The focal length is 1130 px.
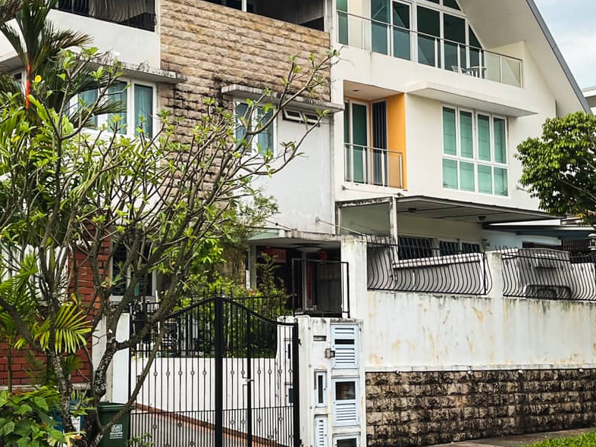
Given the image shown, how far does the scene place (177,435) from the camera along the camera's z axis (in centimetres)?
1479

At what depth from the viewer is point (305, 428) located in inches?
632

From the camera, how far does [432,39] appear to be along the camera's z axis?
29130 mm

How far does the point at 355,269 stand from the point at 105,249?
5.16 m

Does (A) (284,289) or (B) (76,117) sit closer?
(B) (76,117)

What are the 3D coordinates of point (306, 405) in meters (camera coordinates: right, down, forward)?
(0.12, 2.59, 16.06)

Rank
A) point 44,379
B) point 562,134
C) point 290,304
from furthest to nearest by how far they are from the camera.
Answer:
point 290,304 → point 562,134 → point 44,379

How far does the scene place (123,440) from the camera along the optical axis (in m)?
12.4

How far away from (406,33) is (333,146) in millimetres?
4610

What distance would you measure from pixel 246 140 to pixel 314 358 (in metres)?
5.72

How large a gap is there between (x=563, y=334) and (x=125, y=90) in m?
9.16

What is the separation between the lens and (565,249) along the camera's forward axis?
2850 centimetres

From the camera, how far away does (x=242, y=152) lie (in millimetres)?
11262

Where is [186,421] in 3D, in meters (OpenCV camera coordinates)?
(-1.47, 2.62, 14.82)

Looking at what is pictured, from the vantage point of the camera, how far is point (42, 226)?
10.8 meters

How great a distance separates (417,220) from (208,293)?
12268mm

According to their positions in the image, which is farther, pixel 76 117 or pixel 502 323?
pixel 502 323

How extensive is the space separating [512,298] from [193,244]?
9.90m

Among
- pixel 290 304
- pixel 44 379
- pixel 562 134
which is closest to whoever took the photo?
pixel 44 379

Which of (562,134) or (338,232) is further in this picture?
(338,232)

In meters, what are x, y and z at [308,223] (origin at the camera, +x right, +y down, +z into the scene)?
(0.21, -0.01, 24.32)

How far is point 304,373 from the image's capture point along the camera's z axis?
1608cm

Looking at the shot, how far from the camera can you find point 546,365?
807 inches
